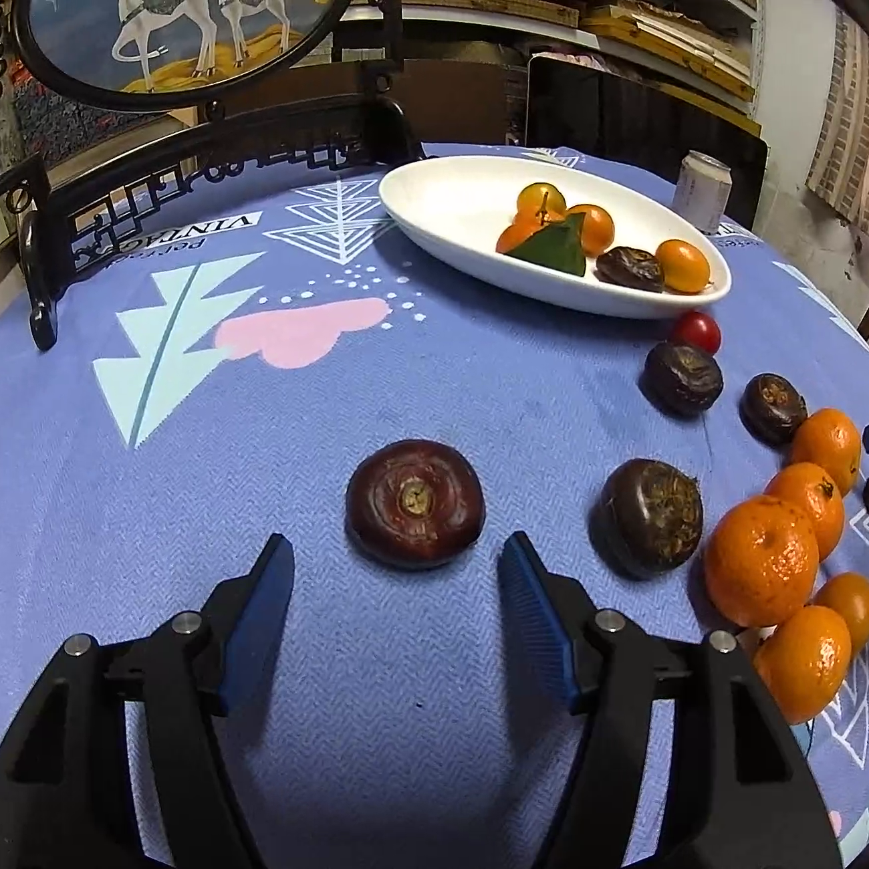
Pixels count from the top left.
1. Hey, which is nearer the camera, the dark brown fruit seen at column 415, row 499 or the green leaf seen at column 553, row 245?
dark brown fruit
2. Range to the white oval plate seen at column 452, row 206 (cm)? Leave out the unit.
28.0
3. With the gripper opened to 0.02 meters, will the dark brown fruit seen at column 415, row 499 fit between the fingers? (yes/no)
no
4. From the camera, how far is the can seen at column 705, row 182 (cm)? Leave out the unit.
28.7
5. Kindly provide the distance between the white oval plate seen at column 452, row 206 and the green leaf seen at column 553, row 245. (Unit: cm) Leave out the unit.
14.9
